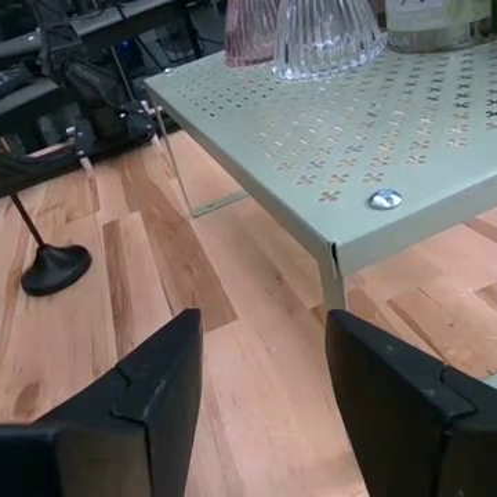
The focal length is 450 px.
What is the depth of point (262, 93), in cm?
25.5
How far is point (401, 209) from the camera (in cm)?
12.8
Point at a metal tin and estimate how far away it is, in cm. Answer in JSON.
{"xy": [431, 25], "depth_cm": 22.6}
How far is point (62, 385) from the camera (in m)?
0.304
